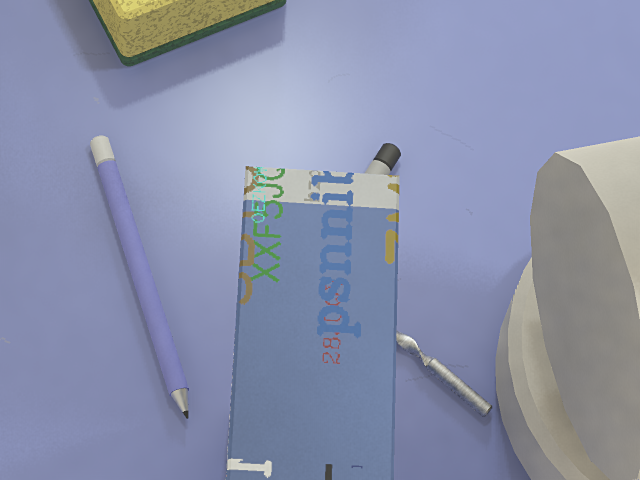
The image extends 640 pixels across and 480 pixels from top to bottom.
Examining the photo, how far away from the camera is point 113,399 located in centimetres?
61.7

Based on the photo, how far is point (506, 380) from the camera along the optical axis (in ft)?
1.985

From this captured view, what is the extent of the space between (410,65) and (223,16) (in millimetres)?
73

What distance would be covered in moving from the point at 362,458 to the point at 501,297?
0.231m

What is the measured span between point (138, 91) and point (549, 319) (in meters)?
0.186

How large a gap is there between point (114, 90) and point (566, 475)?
0.222 meters

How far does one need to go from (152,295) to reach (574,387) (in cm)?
15.4

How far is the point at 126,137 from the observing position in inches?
25.97

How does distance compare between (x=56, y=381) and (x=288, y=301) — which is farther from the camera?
(x=56, y=381)

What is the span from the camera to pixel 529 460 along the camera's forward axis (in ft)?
1.979

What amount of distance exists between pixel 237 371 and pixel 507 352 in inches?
7.63

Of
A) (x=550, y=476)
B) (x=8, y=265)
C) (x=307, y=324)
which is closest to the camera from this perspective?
(x=307, y=324)

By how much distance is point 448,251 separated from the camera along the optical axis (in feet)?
2.129

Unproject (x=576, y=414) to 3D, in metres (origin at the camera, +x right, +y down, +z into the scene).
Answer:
(0.082, 0.056, 0.570)

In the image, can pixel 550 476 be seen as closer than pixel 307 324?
No

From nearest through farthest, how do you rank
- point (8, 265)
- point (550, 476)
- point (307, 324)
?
point (307, 324) < point (550, 476) < point (8, 265)

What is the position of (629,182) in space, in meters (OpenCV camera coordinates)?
(0.089, -0.016, 0.511)

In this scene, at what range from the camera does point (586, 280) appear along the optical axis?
1.750ft

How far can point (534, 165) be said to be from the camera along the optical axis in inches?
26.23

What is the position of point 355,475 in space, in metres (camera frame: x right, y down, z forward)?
(0.008, 0.055, 0.418)

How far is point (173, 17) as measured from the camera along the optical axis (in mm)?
655

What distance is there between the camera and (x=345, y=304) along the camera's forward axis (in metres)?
0.436
